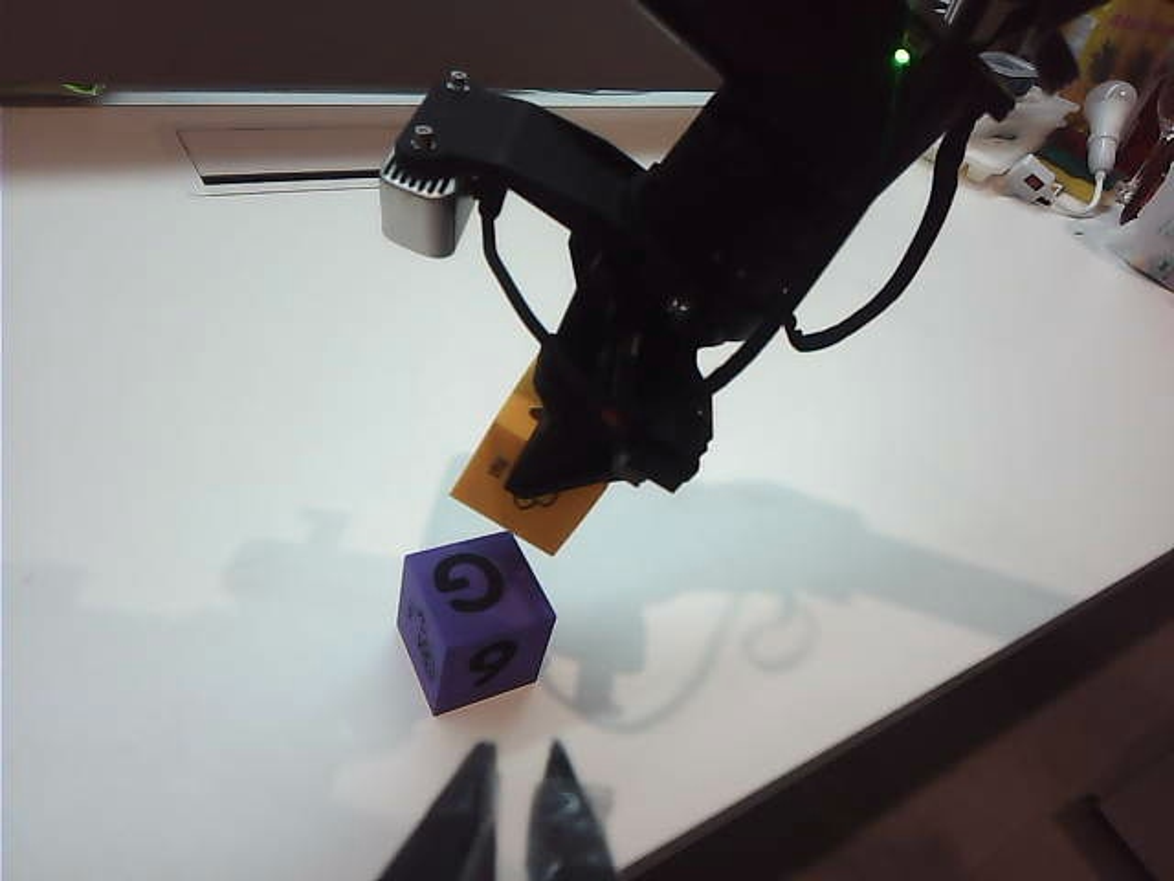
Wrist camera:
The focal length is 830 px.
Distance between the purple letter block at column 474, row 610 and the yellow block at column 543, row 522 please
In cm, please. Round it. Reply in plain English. A string stretched from the purple letter block at column 474, row 610 to the yellow block at column 543, row 522 would measure 5 centimeters.
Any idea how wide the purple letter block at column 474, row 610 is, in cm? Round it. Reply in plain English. A gripper closing on the purple letter block at column 474, row 610 needs an opening of about 6 centimeters.
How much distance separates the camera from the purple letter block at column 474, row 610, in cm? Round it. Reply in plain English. From the lens, the purple letter block at column 474, row 610 is about 34 centimeters away.
